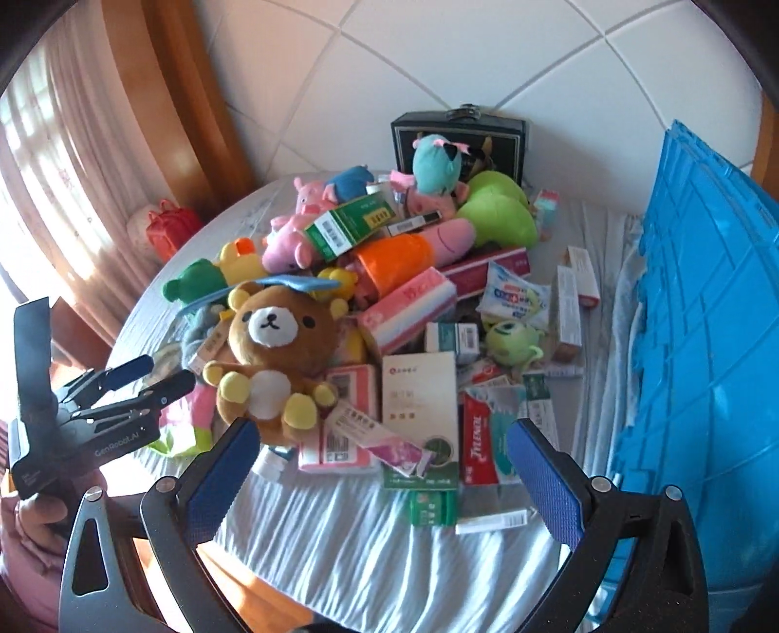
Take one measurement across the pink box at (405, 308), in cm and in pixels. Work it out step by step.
True size ≈ 5.7 cm
Endpoints: (394, 291), (422, 333)
Size in the image = √((422 - 394)² + (333 - 291)²) = 50 px
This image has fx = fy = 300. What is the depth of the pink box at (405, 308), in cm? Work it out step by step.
Distance = focal length · true size / size in the image = 300 · 5.7 / 50 = 34.2 cm
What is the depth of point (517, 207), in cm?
40.9
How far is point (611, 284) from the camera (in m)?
0.398
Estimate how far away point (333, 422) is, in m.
0.281
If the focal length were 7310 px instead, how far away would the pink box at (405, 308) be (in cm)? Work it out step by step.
Distance = focal length · true size / size in the image = 7310 · 5.7 / 50 = 833.3 cm
